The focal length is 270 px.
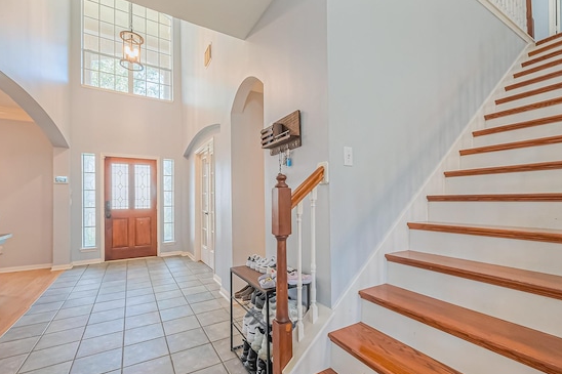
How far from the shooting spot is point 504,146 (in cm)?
199

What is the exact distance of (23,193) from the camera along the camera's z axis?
4710mm

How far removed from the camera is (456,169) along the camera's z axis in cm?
227

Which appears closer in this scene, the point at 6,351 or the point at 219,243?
the point at 6,351

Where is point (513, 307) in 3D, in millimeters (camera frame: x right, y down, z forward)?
(1066, 556, 1181)

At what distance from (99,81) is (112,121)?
2.75 feet

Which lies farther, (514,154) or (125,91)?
(125,91)

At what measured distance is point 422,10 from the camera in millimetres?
2163

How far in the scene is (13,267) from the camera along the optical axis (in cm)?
455

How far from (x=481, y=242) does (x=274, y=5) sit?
2.27 metres

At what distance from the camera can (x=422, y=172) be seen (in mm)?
2067

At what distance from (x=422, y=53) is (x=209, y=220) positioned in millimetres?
3799

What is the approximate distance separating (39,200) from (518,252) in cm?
653

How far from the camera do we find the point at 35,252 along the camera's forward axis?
15.5ft

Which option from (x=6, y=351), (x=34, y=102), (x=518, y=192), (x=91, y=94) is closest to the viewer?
(x=518, y=192)

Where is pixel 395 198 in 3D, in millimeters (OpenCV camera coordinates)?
(820, 84, 1895)

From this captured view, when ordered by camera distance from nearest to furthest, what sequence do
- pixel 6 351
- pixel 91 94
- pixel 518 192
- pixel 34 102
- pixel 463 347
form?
pixel 463 347
pixel 518 192
pixel 6 351
pixel 34 102
pixel 91 94

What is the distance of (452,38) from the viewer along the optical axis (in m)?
2.38

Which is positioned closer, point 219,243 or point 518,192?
point 518,192

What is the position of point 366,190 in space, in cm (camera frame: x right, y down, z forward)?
(57, 2, 176)

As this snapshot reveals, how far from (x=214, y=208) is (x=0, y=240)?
2.49 metres

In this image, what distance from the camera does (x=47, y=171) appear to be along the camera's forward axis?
4.92 metres

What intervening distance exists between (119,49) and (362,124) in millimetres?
6182
